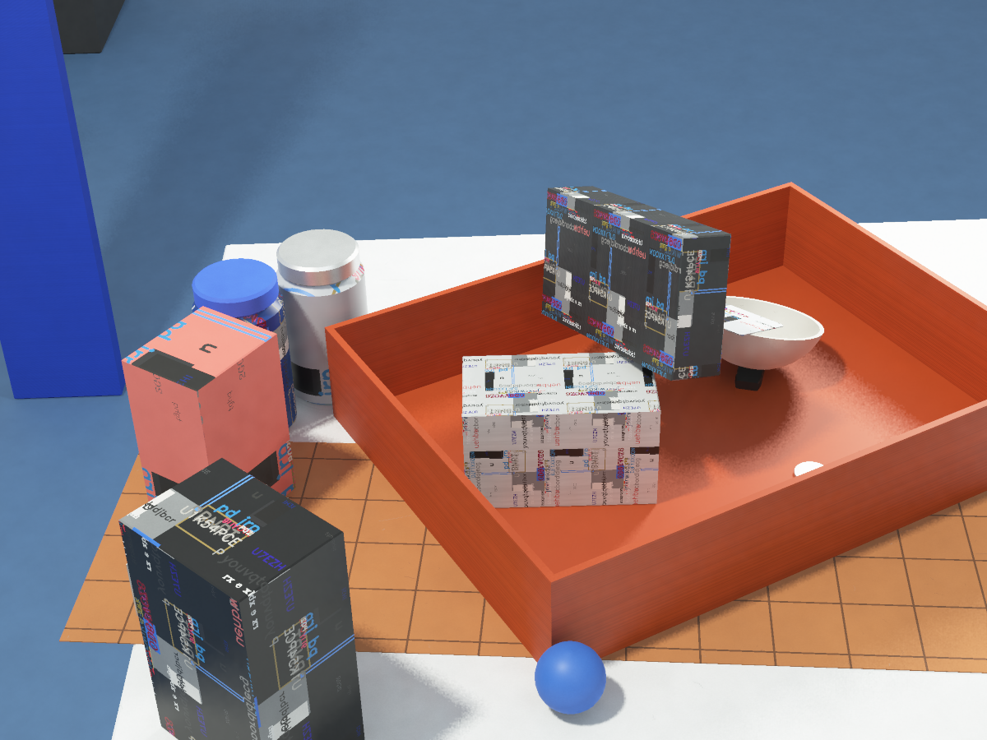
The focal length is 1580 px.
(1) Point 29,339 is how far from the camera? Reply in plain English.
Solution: Close to 2.381 m.
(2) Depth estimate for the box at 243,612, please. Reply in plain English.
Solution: The depth is 0.747 m.
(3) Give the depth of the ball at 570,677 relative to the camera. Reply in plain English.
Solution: That's 0.856 m.
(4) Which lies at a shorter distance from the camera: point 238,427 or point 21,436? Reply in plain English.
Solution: Point 238,427 is closer to the camera.
